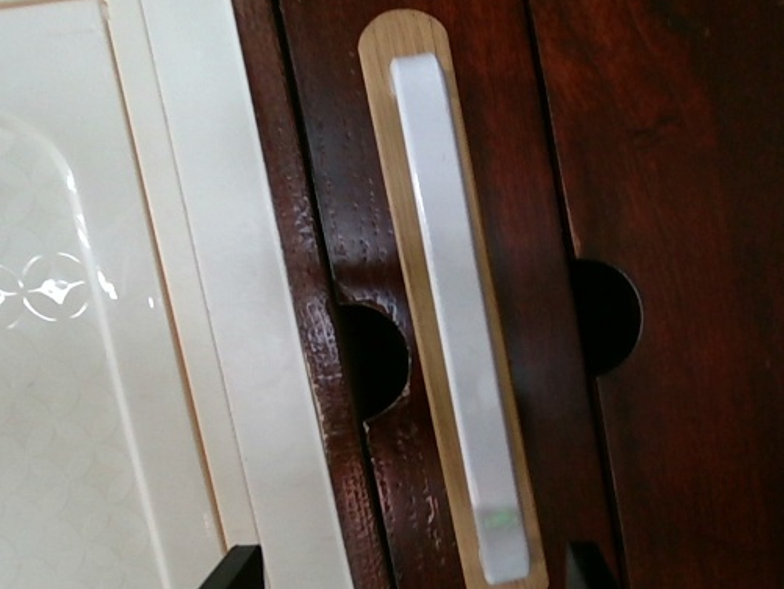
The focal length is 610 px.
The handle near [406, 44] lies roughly 15 cm from the fingertips.
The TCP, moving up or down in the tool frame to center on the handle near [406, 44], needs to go 14 cm up.
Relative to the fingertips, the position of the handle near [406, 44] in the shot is higher.
